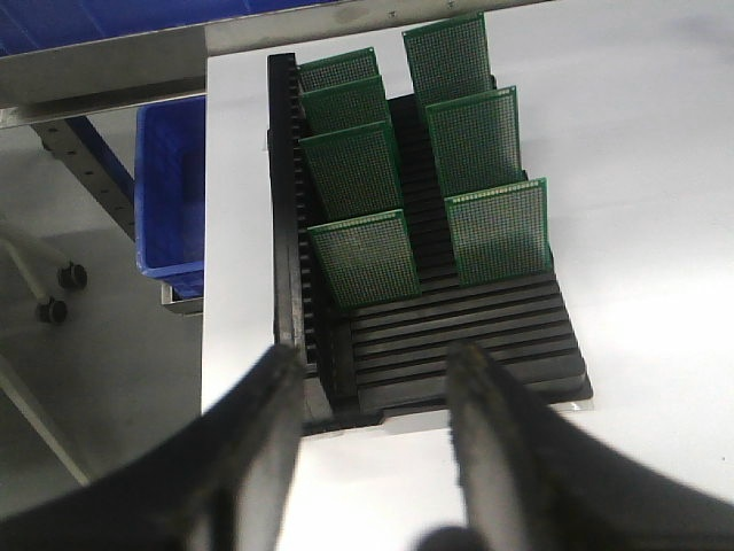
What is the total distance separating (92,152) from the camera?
2.758 feet

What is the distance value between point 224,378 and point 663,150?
379mm

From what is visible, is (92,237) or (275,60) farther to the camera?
(92,237)

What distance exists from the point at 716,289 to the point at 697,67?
0.214 m

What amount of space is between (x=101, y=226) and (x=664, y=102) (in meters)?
1.288

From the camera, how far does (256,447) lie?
0.279 ft

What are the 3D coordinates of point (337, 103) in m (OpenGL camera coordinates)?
(-0.022, 0.104, -0.402)

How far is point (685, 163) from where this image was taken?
44.4 centimetres

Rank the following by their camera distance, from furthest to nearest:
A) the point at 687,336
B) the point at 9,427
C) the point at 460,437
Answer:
the point at 9,427, the point at 687,336, the point at 460,437

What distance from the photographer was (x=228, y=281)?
42.8 centimetres

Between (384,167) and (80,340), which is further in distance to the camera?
(80,340)

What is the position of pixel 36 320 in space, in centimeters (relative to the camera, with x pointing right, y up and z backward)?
(-75.1, -16.0, -128.5)

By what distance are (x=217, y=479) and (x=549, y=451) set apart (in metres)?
0.043

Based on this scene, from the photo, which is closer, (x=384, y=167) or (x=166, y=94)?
(x=384, y=167)

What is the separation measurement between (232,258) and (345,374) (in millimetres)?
139

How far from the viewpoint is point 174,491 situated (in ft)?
0.214

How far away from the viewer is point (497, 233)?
35.1cm

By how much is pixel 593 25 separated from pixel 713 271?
0.848 ft

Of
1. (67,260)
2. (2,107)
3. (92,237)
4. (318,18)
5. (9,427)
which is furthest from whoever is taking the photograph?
(92,237)

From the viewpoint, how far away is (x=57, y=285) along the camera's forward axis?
1322 mm

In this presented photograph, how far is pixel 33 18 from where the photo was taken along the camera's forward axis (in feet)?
1.643

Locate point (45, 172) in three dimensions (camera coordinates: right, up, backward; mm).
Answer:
(-846, 202, -1488)

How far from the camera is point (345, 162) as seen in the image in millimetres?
388
